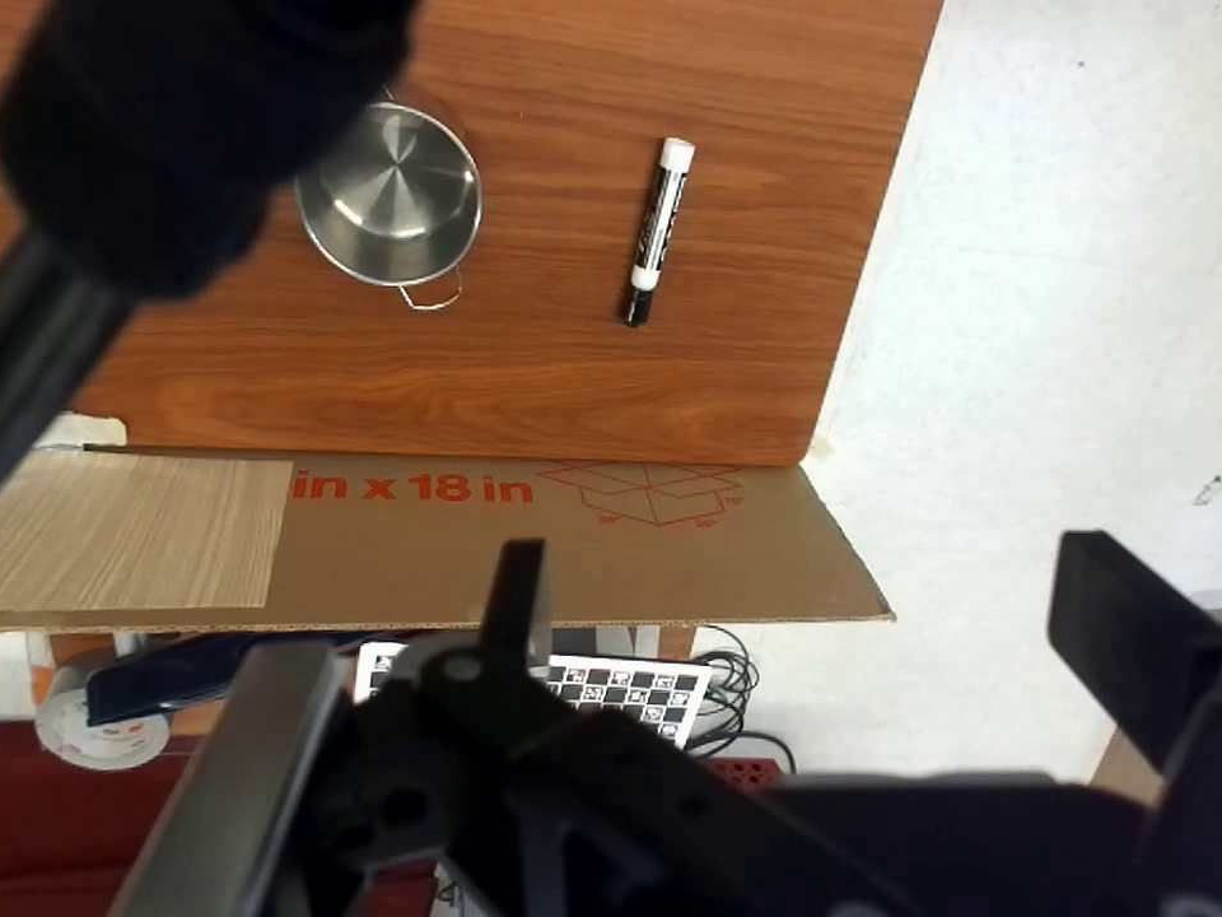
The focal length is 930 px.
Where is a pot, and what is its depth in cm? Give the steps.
Location: (363, 255)
Edges: (356, 278), (436, 118)
Span in pixels = sqrt((436 - 356)**2 + (278 - 118)**2) = 179 px
True span ~ 10.3 cm
Distance from the camera = focal length * true span / span in pixels = 930 * 10.3 / 179 = 53.5 cm
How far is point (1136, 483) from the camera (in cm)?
164.4
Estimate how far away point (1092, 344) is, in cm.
147.1
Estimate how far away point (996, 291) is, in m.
1.387
